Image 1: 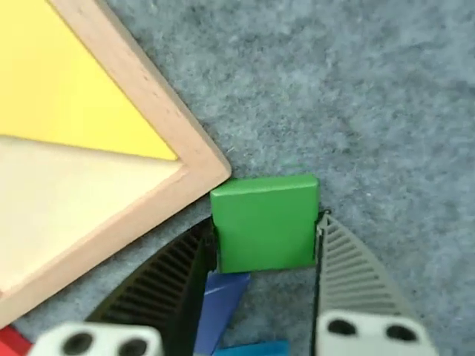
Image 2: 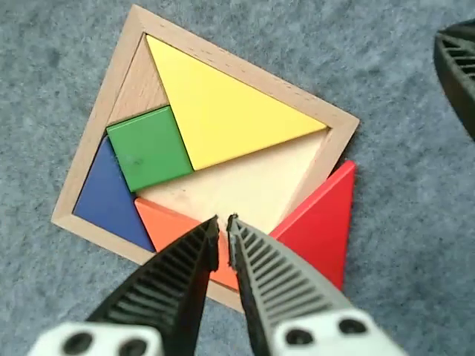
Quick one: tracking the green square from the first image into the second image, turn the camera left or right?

left

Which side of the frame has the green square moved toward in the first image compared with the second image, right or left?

right

